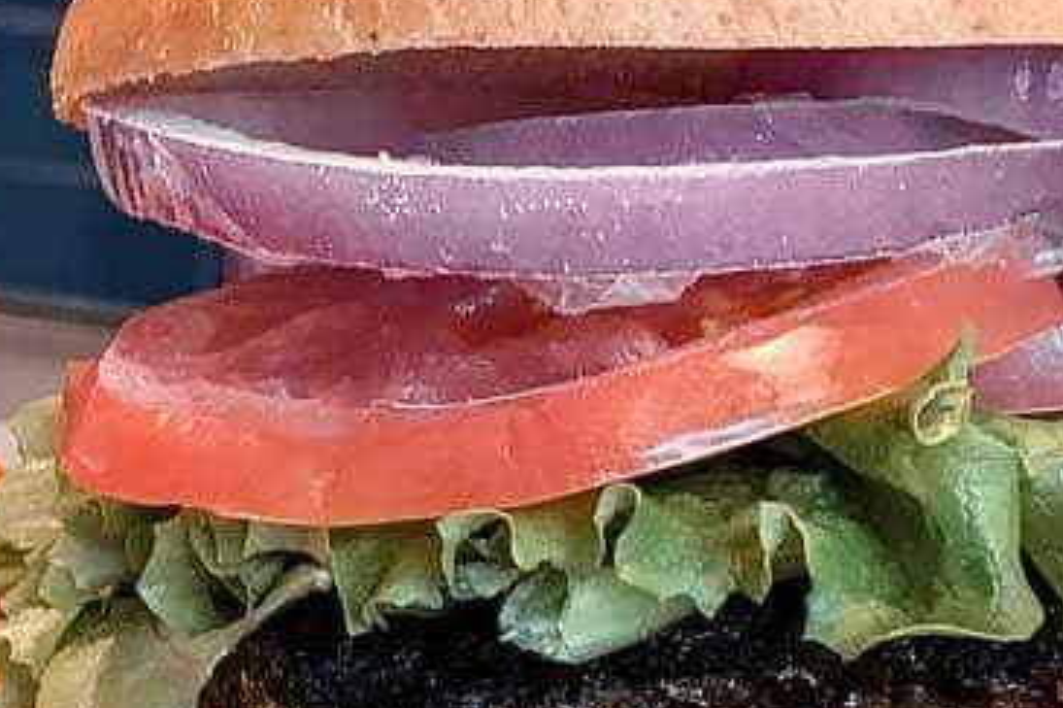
> How long is the tomato slice at (499, 380) at its longest point? Answer in millimeters.
83 mm
> Please report the distance between the lens and the green leaf lettuce at (895, 537). Answer in millimeters.
362 mm
